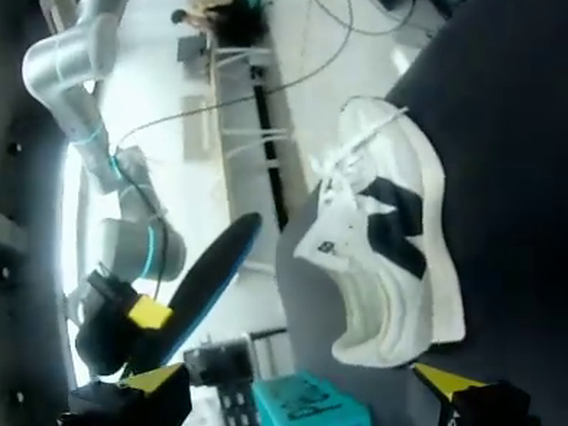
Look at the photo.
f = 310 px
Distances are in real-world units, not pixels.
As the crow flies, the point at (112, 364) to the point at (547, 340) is forty-one centimetres.
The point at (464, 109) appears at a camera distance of twenty-three centimetres.
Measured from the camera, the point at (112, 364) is twenty-seven centimetres away.
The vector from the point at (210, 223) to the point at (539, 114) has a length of three hundred thirty-two centimetres.
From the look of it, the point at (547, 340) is fifteen centimetres from the camera.
